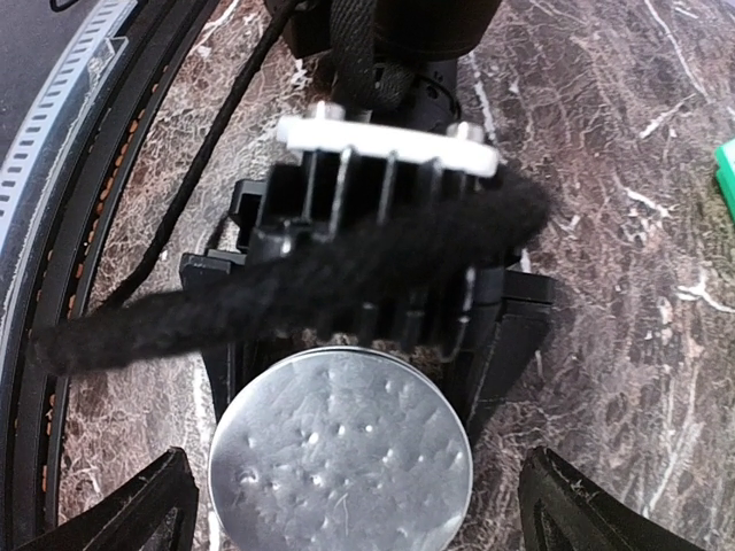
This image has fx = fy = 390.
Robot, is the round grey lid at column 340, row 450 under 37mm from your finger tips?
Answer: yes
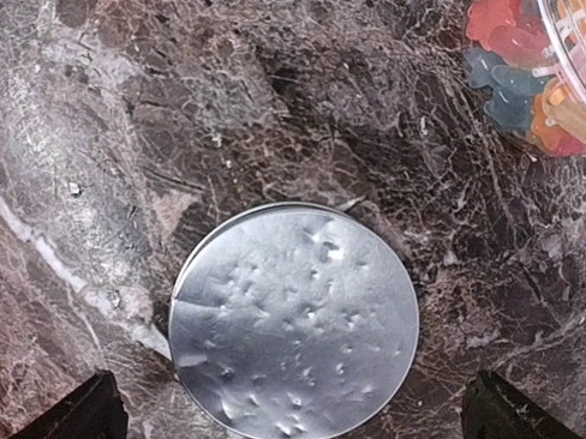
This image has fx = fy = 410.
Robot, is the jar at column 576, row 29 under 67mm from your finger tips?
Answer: no
